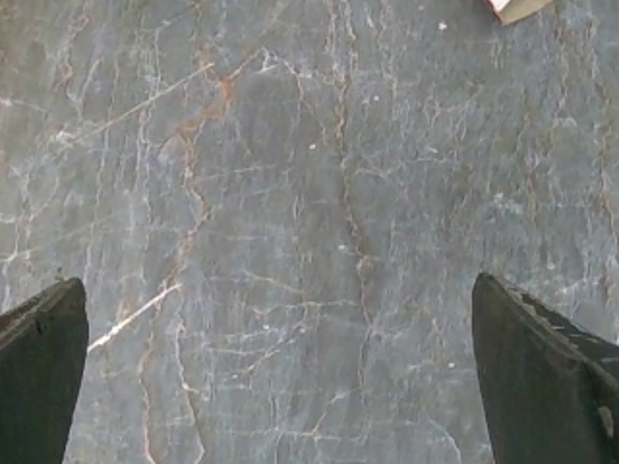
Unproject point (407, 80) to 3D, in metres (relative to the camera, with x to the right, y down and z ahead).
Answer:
(0.035, -0.054, 0.270)

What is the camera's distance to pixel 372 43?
0.906ft

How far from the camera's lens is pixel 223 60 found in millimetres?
300

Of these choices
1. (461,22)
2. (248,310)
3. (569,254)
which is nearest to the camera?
(569,254)

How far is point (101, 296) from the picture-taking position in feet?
1.02

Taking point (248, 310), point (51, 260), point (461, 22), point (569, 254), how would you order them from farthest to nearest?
point (51, 260) > point (248, 310) > point (461, 22) > point (569, 254)

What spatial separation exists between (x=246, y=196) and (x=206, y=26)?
0.07m

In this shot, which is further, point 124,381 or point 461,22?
point 124,381

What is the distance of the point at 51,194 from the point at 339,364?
0.15m

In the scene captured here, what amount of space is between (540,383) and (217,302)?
0.19 metres

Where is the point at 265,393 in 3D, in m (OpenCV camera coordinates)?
(-0.016, 0.059, 0.280)

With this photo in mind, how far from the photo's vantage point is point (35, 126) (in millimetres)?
335

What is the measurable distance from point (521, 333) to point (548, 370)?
12mm

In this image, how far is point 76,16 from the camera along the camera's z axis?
332 mm

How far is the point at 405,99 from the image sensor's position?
0.27 metres

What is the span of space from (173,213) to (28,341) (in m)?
0.19

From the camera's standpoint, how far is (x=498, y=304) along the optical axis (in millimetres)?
131

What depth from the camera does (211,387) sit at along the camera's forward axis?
28.8 cm

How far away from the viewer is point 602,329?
0.24 meters

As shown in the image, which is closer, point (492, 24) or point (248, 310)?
point (492, 24)

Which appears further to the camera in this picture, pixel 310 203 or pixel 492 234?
pixel 310 203

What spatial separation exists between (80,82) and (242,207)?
0.10 meters

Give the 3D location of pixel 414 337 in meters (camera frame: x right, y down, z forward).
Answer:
(0.036, 0.036, 0.260)
